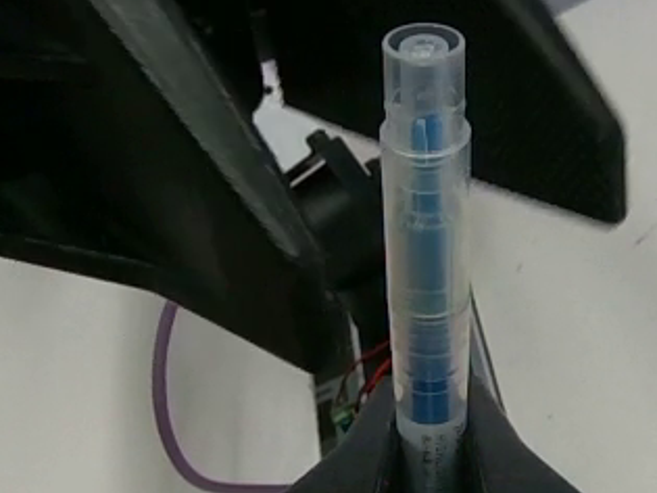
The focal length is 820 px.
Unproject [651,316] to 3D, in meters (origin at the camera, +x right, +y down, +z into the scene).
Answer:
(0.190, 0.041, 0.463)

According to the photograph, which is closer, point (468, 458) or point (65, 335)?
point (468, 458)

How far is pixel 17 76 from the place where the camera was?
0.099 m

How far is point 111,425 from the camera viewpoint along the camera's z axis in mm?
654

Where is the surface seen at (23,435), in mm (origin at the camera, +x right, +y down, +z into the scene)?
(-247, 155, 703)

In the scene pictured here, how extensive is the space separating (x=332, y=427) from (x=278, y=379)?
0.069 meters

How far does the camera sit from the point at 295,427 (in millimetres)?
557

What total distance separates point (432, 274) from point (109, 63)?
1.54 inches

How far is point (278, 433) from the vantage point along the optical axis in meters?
0.562

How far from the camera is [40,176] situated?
0.380 feet

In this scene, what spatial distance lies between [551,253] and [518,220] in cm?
4.4

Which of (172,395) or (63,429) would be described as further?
(63,429)

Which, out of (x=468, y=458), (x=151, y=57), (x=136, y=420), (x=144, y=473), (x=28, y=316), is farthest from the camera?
(x=28, y=316)

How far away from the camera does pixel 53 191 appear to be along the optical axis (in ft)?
0.375

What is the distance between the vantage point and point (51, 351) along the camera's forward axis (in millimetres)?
753

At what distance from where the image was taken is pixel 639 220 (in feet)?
1.671

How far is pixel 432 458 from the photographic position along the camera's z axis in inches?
4.26

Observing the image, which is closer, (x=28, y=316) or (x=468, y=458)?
(x=468, y=458)

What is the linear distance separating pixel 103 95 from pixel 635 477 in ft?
1.294

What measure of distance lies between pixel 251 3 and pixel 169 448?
0.507 meters

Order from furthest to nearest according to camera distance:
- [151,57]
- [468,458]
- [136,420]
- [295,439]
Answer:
[136,420]
[295,439]
[468,458]
[151,57]

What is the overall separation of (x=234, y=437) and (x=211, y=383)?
0.059m

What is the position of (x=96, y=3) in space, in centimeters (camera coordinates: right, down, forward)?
(-2.1, -2.2, 8.0)
